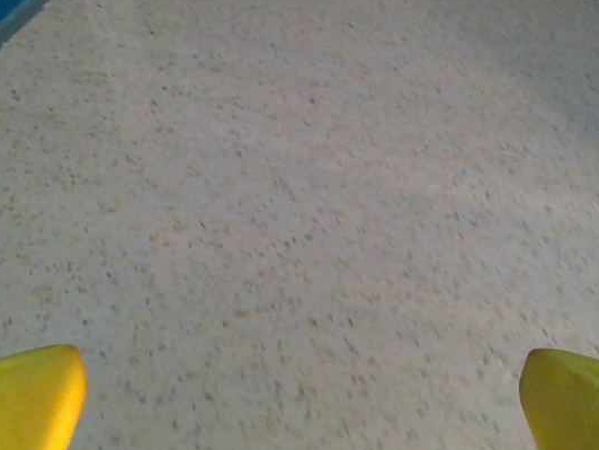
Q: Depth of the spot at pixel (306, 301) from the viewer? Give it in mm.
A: About 209mm
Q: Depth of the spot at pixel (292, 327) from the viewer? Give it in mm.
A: About 201mm
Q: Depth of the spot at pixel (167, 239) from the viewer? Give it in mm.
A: About 221mm
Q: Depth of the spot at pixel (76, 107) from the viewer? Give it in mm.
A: About 270mm
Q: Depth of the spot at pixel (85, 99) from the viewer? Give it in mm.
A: About 275mm
